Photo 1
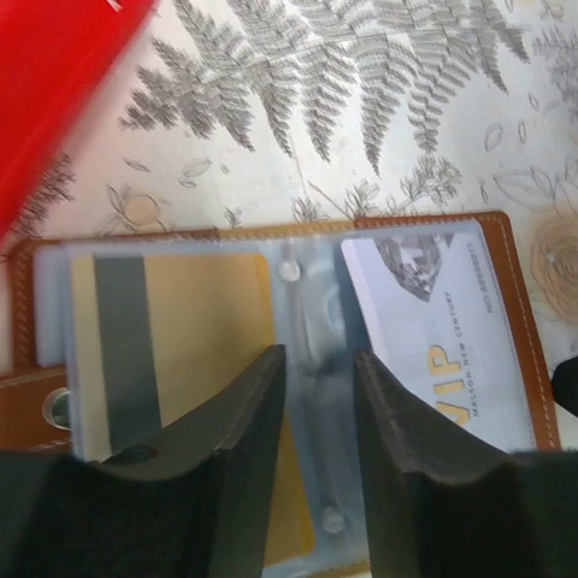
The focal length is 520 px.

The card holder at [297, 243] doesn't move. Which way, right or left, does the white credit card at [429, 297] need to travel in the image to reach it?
left
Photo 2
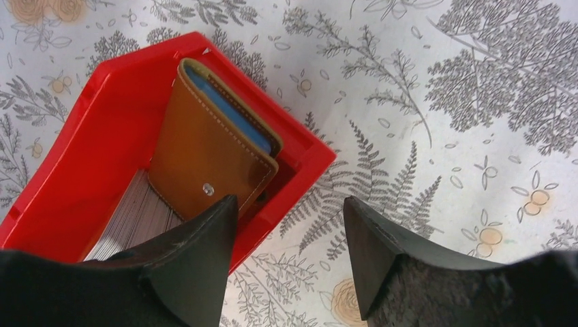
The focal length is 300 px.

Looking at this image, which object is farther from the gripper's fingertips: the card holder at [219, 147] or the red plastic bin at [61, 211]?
the red plastic bin
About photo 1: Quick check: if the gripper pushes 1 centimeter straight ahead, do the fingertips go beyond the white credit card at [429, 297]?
no
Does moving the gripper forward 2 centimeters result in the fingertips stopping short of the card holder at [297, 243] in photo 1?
yes
